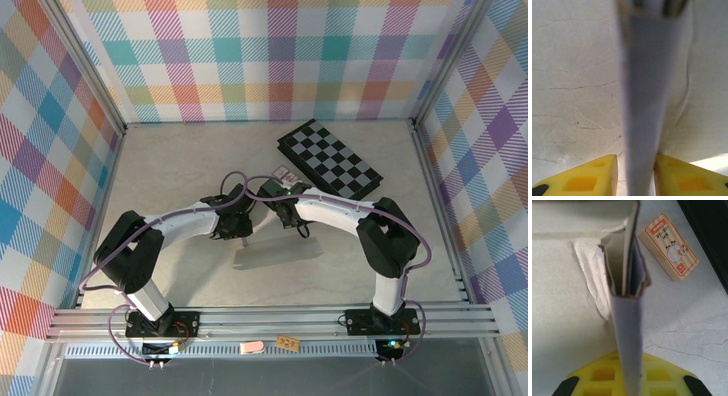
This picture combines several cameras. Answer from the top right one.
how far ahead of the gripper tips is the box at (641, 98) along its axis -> 2.4 centimetres
